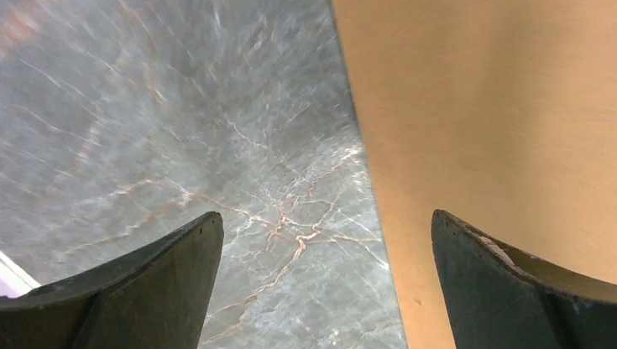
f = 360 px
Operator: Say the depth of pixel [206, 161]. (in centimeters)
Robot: 18.6 centimeters
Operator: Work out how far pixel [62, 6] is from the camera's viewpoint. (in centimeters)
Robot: 15.4 centimeters
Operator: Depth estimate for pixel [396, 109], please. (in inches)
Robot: 6.5 inches
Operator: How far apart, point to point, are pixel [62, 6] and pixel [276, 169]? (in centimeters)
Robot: 11.3 centimeters
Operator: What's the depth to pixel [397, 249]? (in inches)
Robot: 8.1 inches
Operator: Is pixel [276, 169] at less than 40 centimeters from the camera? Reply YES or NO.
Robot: YES
